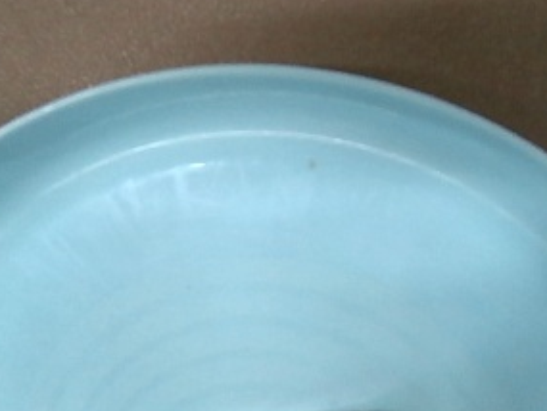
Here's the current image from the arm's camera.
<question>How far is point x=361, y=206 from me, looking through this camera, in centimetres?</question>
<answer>It's about 13.7cm away.</answer>
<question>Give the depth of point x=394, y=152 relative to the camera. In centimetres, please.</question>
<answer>Maybe 12.9cm.</answer>
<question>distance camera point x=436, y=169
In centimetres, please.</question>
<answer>12.9cm or so.</answer>
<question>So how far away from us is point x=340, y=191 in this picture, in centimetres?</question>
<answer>Roughly 13.7cm.</answer>
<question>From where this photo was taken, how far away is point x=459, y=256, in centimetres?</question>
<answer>Roughly 13.5cm from the viewpoint.</answer>
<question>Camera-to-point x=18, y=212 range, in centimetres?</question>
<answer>Somewhere near 14.2cm.</answer>
